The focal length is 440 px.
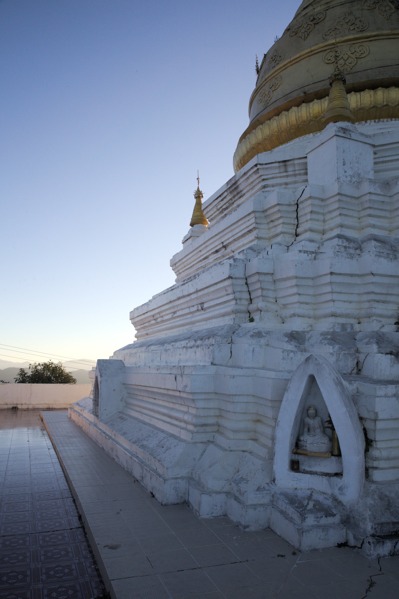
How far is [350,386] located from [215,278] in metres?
2.75

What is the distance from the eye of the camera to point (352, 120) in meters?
6.36

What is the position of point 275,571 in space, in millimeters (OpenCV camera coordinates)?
(553, 1982, 3229)

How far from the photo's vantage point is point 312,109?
27.3 ft

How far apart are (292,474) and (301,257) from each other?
8.31ft

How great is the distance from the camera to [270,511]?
3.97 m

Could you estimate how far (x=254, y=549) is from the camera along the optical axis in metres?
3.57

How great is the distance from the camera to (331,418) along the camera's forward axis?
402 centimetres

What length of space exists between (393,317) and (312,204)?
1.76 meters

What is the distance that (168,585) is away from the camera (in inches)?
121

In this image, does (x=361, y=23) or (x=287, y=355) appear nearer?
(x=287, y=355)

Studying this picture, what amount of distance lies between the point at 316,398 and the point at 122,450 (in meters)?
3.23

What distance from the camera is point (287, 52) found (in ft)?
31.1

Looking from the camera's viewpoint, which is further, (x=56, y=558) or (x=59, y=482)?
(x=59, y=482)

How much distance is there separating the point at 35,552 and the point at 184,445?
1776 mm

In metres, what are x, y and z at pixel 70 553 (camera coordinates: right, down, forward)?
(-1.10, 2.17, 3.79)

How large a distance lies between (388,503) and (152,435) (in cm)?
316

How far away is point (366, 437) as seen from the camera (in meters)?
3.89

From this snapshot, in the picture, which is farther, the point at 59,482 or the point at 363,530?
the point at 59,482

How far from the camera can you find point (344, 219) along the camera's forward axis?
5.64m

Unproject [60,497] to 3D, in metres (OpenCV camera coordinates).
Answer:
(-1.65, 2.35, 5.27)

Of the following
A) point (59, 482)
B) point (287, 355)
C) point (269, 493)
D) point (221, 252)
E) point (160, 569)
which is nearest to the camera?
point (160, 569)

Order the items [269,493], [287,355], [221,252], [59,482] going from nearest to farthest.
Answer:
1. [269,493]
2. [287,355]
3. [59,482]
4. [221,252]
